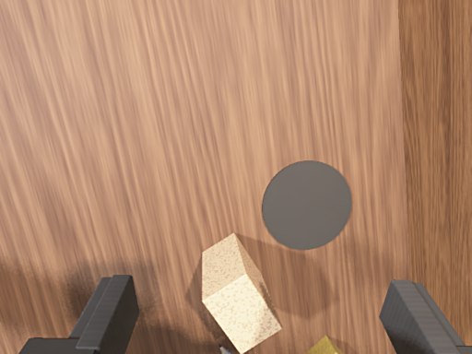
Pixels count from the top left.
Input: side-to-side offset of the coaster near 306,205 from fingertips
Output: 6.6cm right
Input: side-to-side offset of the point at 184,55 from fingertips
Output: 6.4cm left
Input: side-to-side offset of the box near 237,294 from fingertips
Output: 1.0cm left
